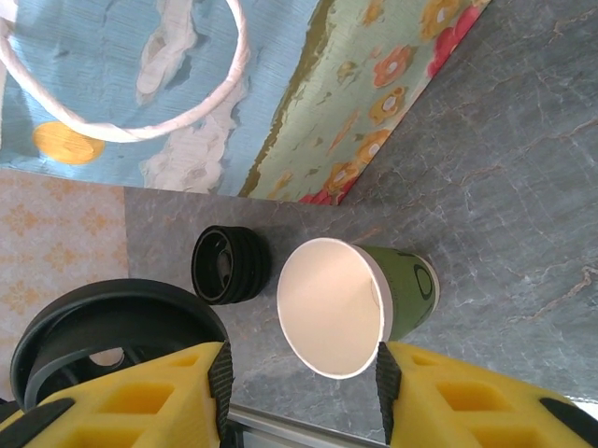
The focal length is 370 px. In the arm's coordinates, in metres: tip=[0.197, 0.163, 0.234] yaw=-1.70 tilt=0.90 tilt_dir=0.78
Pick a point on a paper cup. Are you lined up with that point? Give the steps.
Paper cup: pixel (349, 298)
Spot straight below the gripper: (528, 281)
Offset right in the picture: about -0.124 m
Offset up in the picture: about -0.020 m
Picture right, in the arm's axes = (cos(yaw), sin(yaw)) = (cos(-1.70), sin(-1.70)) = (-0.129, -0.992)
Picture up, in the arm's axes = (-sin(yaw), cos(yaw)) = (0.992, -0.129)
Move = offset right * picture right + offset up * picture up = -0.124 * (-0.129, -0.992) + (-0.020) * (0.992, -0.129) = (-0.004, 0.126) m
Goal = tip + move = (0.197, 0.163) + (-0.004, 0.126) = (0.193, 0.289) m
Length of the move = sqrt((-0.004)^2 + 0.126^2) = 0.126 m
Lined up (within 0.02 m)? 0.126 >= 0.02, so no
